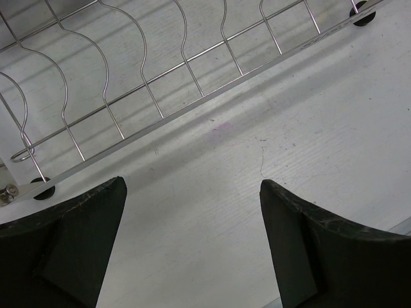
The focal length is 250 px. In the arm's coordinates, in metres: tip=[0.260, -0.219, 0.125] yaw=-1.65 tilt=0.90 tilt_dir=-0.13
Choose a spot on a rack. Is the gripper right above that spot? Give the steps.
Rack: at (147, 83)
Where the gripper would land: (190, 173)
Gap right in the image: about -0.043 m
Gap up in the image: about 0.092 m
Image right, in the arm's axes = (cos(yaw), sin(yaw)) = (cos(-1.65), sin(-1.65)) = (-0.079, -0.997)
Image up, in the arm's axes = (-sin(yaw), cos(yaw)) = (0.997, -0.079)
Move = gap right * image right + gap up * image up = -0.043 * (-0.079, -0.997) + 0.092 * (0.997, -0.079) = (0.095, 0.036) m
Target = tip + move = (0.260, -0.219) + (0.095, 0.036) = (0.355, -0.183) m
Length of the move = sqrt(0.095^2 + 0.036^2) = 0.102 m
Lined up (within 0.02 m)? 0.102 >= 0.02, so no
